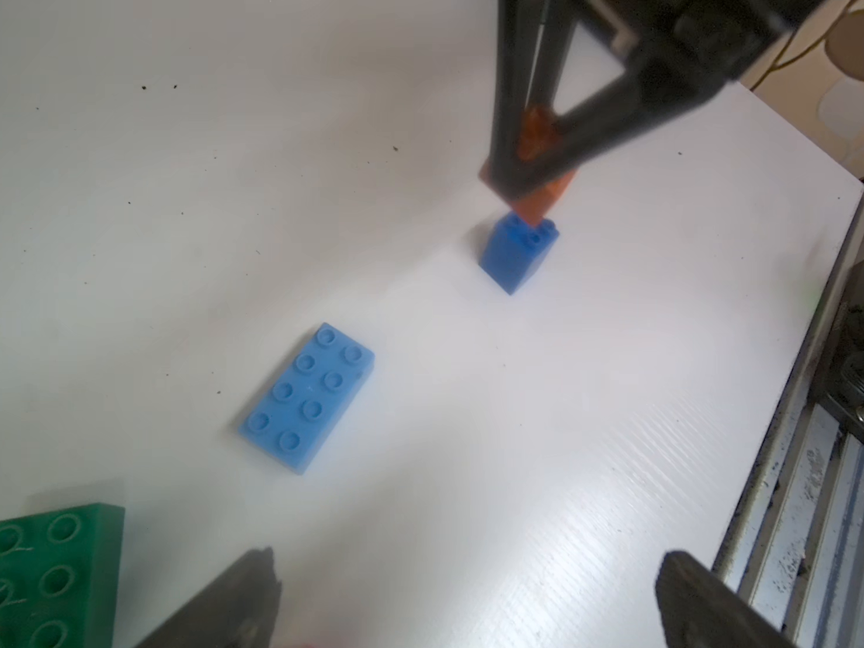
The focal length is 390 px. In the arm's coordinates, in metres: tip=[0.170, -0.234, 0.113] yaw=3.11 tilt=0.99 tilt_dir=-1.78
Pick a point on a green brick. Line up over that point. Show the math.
Green brick: pixel (39, 644)
Spot straight below the gripper: (412, 571)
Offset right in the picture ≈ -0.125 m
Offset up in the picture ≈ -0.019 m
Picture right, in the arm's axes = (cos(yaw), sin(yaw)) = (cos(3.11), sin(3.11)) = (-1.000, 0.032)
Picture up, in the arm's axes = (-sin(yaw), cos(yaw)) = (-0.032, -1.000)
Move = offset right · picture right + offset up · picture up = -0.125 · (-1.000, 0.032) + (-0.019) · (-0.032, -1.000) = (0.126, 0.015) m
New position = tip + move = (0.170, -0.234) + (0.126, 0.015) = (0.296, -0.219) m
Distance to move = √(0.126² + 0.015²) = 0.127 m
Lined up to begin with (within 0.02 m)? 0.127 ≥ 0.02, so no
